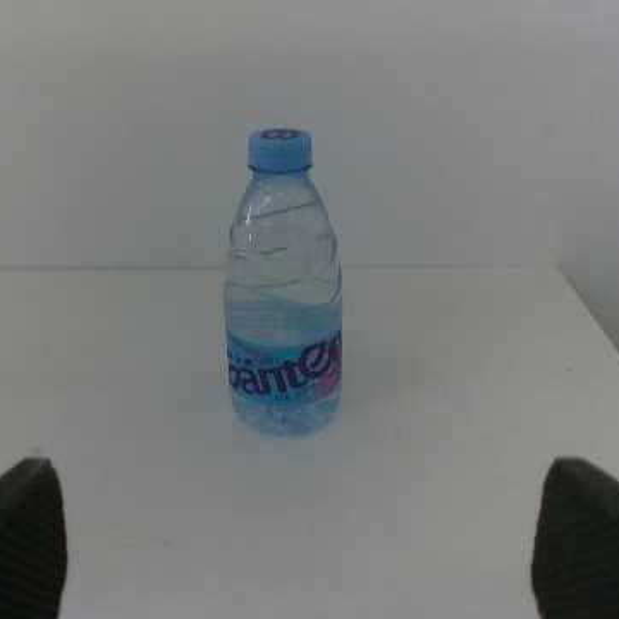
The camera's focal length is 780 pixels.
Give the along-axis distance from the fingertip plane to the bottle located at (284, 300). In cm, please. 28.2
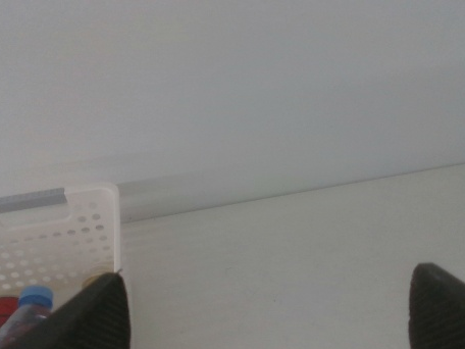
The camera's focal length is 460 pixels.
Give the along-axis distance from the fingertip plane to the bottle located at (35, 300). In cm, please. 28.8
